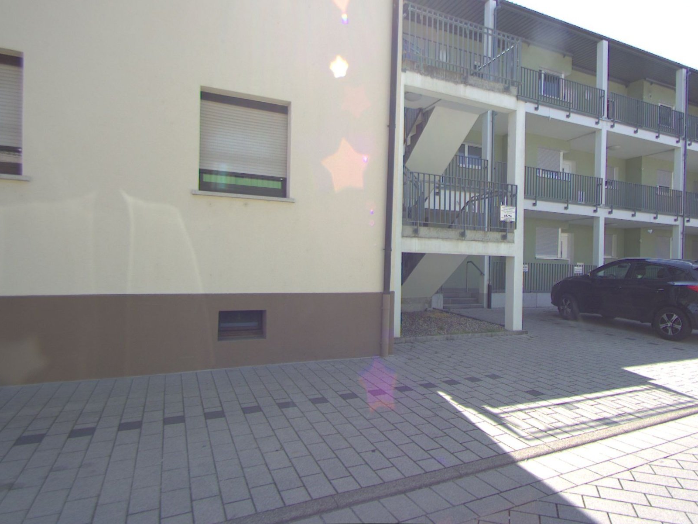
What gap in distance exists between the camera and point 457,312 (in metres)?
10.5

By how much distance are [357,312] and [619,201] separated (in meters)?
17.5

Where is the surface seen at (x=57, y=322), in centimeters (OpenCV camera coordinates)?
(-332, 67, 517)

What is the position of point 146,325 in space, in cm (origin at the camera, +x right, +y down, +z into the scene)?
(-250, 76, 552)

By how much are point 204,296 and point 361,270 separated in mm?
2284

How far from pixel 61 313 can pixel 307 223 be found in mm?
3126

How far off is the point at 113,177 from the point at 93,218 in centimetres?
53

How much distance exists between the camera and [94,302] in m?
5.30

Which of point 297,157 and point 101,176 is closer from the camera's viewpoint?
point 101,176

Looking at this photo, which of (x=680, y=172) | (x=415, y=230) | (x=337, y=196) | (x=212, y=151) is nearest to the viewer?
(x=212, y=151)

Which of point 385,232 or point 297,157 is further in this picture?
point 385,232

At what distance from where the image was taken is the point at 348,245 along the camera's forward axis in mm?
6553

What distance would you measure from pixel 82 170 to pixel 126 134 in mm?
638

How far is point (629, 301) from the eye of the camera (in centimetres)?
930

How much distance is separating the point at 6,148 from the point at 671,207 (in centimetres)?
2062

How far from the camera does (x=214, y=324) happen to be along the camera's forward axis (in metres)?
6.05

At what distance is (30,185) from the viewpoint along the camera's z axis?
5087 mm

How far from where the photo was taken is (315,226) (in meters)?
6.35

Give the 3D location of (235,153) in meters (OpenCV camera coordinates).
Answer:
(-1.55, -1.44, 6.06)

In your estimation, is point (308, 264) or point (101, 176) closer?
point (101, 176)

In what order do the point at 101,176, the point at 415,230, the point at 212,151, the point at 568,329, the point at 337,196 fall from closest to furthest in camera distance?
1. the point at 101,176
2. the point at 212,151
3. the point at 337,196
4. the point at 415,230
5. the point at 568,329

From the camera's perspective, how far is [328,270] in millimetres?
6431

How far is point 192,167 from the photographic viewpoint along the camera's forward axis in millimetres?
5704
